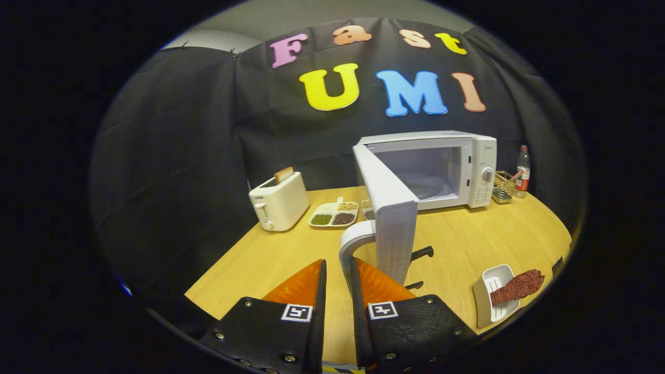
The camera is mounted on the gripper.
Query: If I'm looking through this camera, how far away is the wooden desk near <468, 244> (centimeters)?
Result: 29.0 centimetres
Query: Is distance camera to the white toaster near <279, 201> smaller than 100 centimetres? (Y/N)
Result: Y
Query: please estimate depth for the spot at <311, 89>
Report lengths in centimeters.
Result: 71.9 centimetres
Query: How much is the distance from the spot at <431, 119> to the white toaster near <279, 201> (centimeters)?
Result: 80.7 centimetres
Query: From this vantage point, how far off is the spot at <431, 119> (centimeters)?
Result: 67.5 centimetres
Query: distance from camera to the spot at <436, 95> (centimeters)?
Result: 61.1 centimetres
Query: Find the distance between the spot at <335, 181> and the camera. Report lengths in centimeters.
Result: 88.6 centimetres
